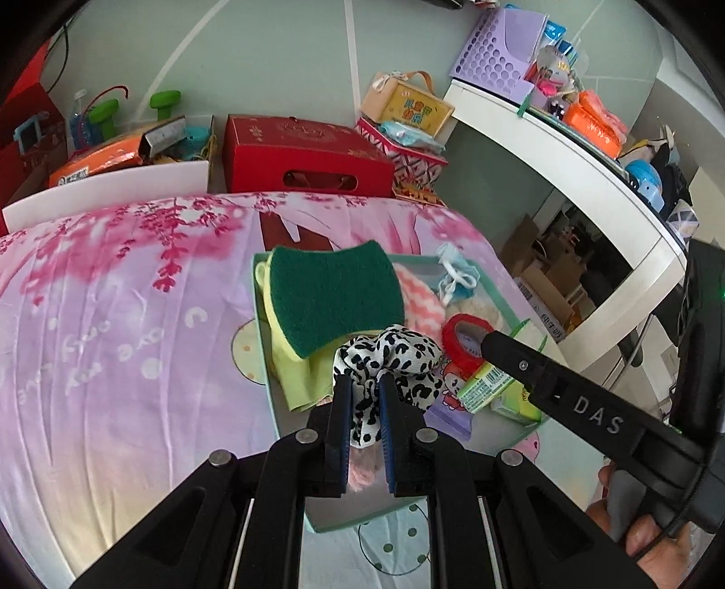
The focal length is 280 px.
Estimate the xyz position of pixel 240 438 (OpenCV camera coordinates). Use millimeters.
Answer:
(-84, 88, 167)

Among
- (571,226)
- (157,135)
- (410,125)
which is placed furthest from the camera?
(571,226)

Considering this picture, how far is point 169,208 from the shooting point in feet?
0.912

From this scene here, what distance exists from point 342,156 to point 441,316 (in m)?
0.388

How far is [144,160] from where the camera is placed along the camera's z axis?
26.5 centimetres

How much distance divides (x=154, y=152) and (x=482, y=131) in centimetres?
70.6

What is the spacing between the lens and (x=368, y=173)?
1.691 ft

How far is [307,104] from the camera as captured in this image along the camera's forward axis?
554mm

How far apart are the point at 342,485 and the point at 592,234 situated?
6.630 feet

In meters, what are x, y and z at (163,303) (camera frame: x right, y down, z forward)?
(-0.178, -0.008, 0.205)

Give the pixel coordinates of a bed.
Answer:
(113, 326)

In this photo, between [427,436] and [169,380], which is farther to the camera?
[169,380]

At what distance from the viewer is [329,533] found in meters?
0.144

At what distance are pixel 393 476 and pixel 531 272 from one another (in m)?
0.797

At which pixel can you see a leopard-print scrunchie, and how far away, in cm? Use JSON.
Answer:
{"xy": [390, 362], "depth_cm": 12.7}

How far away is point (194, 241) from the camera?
261mm

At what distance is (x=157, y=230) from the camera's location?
24.9 centimetres

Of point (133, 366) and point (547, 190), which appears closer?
point (133, 366)

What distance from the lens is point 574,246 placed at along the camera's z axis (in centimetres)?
158.3
